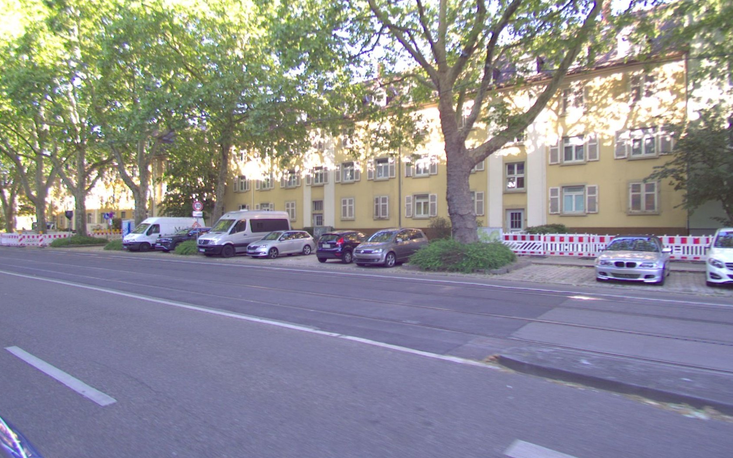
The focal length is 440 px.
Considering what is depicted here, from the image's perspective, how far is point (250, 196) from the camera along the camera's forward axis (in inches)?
1692

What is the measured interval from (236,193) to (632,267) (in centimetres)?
3835

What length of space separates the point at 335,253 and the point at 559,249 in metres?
11.8

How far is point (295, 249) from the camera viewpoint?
2409 cm

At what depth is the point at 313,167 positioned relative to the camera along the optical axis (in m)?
37.8

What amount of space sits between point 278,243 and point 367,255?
7.54 meters

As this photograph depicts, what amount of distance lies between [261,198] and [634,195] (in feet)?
101

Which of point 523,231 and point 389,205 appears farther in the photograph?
point 389,205

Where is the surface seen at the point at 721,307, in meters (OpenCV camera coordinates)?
(6.32, 1.36, 7.88)

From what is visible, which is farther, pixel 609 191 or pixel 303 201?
pixel 303 201

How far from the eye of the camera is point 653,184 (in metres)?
23.4

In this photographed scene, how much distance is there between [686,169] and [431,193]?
49.6ft

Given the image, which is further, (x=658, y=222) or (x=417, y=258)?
(x=658, y=222)

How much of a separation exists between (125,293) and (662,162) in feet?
83.3

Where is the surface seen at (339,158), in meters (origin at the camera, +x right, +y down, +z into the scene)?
(-2.28, -5.77, 36.24)

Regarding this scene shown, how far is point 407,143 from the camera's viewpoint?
89.8ft

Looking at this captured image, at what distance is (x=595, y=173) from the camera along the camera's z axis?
25038mm

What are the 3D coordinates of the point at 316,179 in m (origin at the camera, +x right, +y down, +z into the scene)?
(-4.45, -4.25, 38.38)

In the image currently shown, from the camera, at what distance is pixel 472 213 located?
17.2m

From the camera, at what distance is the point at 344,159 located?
35.8 metres

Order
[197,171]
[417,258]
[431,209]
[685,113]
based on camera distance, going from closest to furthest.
[417,258]
[685,113]
[431,209]
[197,171]

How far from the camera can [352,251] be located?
17.9m

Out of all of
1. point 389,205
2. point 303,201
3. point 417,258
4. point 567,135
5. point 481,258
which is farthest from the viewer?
point 303,201
